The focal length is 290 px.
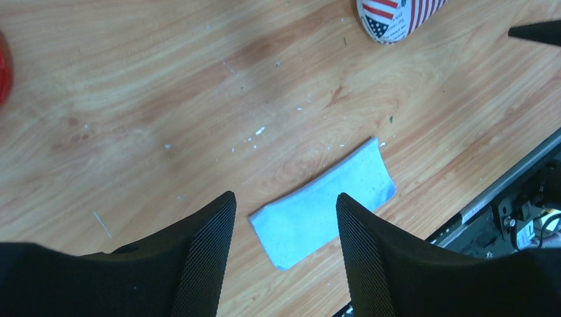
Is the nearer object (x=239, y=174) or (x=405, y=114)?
(x=239, y=174)

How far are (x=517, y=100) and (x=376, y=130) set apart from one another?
0.22 meters

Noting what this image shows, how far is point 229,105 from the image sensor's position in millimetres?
217

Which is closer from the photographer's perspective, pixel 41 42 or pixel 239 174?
pixel 41 42

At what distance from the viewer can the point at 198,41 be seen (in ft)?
0.65

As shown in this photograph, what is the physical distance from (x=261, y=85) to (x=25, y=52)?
14.6cm

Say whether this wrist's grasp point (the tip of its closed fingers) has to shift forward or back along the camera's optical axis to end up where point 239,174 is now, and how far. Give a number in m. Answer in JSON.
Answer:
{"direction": "forward", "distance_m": 0.081}

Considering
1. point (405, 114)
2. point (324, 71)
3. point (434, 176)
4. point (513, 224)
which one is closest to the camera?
point (324, 71)

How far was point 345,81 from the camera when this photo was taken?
0.821 feet

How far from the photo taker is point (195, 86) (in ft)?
0.67

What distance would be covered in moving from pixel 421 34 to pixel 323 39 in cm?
10.7

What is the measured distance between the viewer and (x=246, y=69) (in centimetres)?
21.6

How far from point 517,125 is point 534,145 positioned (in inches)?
2.08

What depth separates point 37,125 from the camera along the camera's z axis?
17.5 cm

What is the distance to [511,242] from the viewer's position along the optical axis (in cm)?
37.2

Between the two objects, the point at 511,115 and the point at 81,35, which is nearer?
the point at 81,35

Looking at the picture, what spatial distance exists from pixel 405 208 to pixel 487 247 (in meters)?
0.17

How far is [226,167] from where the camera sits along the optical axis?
0.23 meters

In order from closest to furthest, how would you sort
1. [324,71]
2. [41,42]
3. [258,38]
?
1. [41,42]
2. [258,38]
3. [324,71]

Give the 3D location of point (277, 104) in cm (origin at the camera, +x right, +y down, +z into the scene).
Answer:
(-0.6, -4.6, 23.1)

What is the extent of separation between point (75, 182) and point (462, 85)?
0.36 metres

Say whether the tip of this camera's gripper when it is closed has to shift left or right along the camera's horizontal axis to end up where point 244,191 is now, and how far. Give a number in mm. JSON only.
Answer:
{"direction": "left", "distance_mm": 33}

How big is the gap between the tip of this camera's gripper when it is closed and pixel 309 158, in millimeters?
107

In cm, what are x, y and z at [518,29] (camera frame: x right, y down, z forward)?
(15.7, -8.9, 19.0)

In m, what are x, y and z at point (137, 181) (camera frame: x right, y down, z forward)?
(-0.105, 0.014, 0.203)

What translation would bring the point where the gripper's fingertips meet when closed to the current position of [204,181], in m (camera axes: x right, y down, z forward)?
(-0.062, -0.003, 0.072)

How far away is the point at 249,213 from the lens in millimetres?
241
